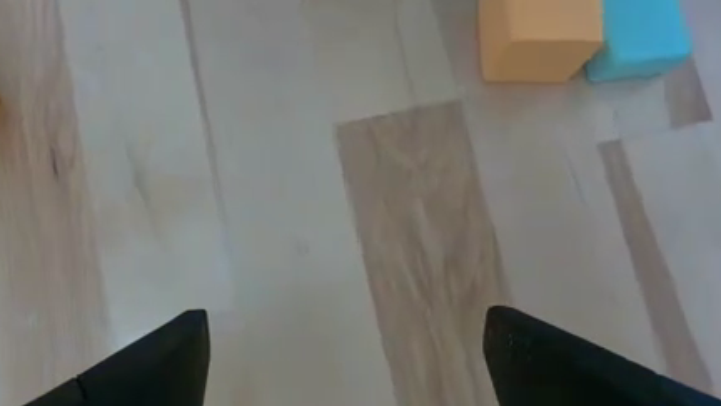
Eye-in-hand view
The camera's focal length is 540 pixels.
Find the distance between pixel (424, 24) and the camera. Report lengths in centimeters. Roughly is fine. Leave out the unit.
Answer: 20
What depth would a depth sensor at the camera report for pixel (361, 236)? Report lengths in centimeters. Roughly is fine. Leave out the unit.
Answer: 18
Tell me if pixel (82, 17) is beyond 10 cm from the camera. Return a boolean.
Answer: true
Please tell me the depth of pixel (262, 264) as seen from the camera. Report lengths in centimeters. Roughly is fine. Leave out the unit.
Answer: 18
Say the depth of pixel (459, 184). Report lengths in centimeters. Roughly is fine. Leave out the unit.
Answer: 19
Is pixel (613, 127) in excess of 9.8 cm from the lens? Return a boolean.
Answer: true
